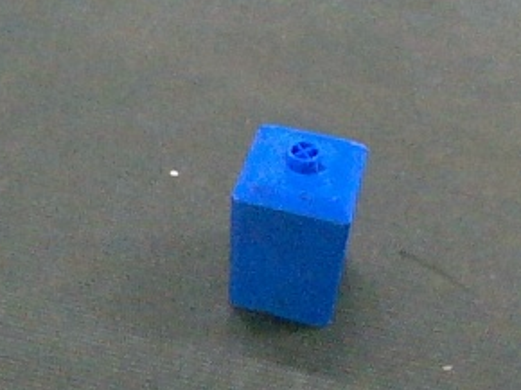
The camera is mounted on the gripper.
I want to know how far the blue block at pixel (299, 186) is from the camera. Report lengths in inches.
About 10.9 in

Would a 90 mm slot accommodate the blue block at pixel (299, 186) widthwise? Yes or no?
Yes

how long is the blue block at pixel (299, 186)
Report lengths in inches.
About 3.1 in

